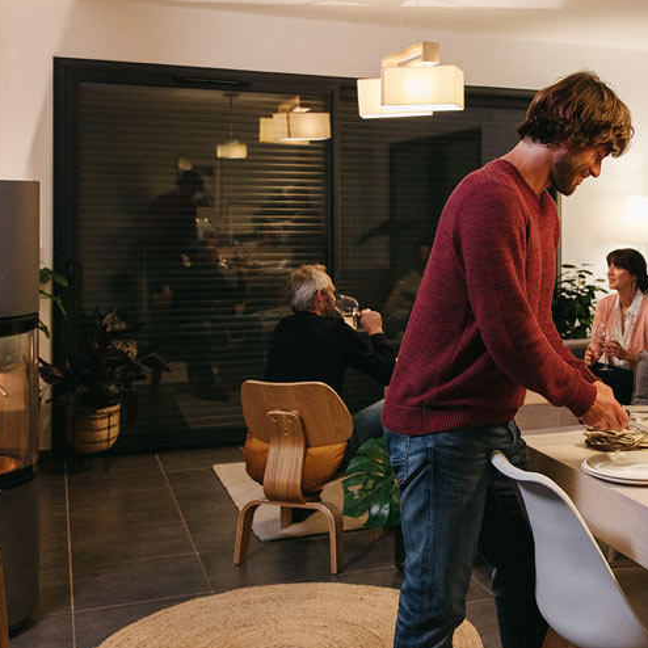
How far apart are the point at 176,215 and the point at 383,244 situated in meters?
1.44

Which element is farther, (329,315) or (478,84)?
(478,84)

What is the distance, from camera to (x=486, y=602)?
2962 mm

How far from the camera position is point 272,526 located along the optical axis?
3795 millimetres

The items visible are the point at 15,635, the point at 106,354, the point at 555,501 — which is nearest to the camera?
the point at 555,501

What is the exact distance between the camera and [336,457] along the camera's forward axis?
334cm

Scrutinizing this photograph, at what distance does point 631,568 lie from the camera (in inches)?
74.7

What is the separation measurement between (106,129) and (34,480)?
2.95 m

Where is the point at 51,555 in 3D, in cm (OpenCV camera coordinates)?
(-111, 94, 349)

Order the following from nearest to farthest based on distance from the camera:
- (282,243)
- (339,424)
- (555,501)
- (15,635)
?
(555,501), (15,635), (339,424), (282,243)

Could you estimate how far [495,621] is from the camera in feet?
9.20

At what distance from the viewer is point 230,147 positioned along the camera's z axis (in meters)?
5.49

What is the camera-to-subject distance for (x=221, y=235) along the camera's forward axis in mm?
5496

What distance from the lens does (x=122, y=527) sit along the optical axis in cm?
386

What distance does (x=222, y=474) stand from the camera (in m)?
4.77

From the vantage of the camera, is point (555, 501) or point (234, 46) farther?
point (234, 46)

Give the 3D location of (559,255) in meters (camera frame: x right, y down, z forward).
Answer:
(1.76, -0.52, 6.43)

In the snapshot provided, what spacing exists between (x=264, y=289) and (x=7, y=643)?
3736 millimetres

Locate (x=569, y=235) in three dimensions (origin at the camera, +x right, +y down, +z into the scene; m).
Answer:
(1.84, -0.66, 6.44)

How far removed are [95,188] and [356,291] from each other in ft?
6.04

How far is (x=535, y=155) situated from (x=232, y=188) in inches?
154

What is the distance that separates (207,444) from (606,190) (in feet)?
11.6

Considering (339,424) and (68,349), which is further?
(68,349)
